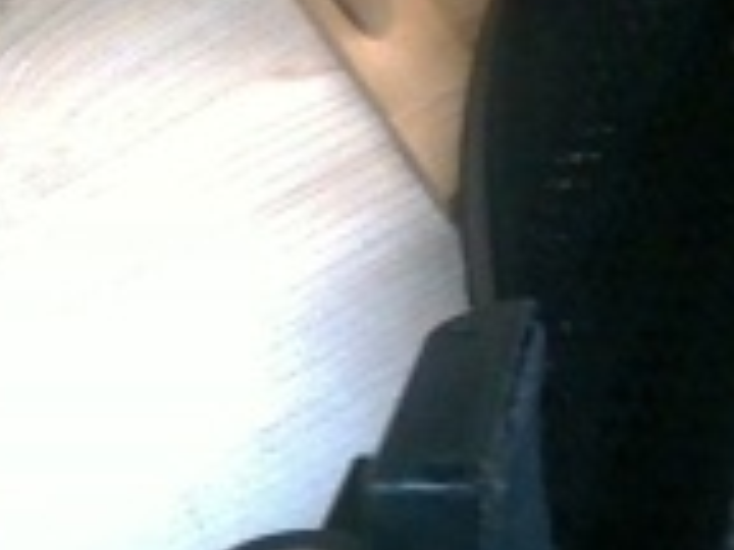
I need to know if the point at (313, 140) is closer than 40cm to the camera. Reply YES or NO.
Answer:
YES
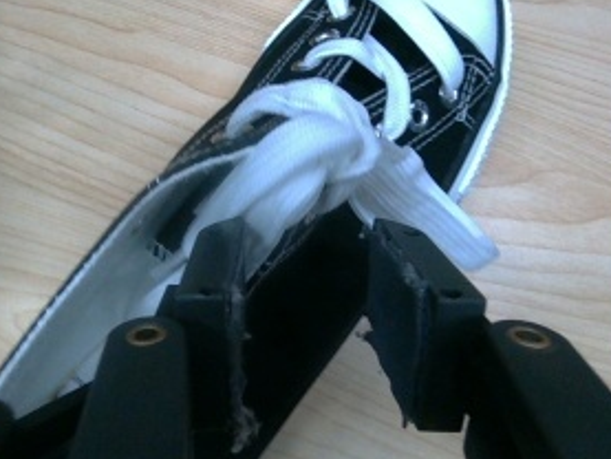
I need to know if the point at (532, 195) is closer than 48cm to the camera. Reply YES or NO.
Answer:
YES
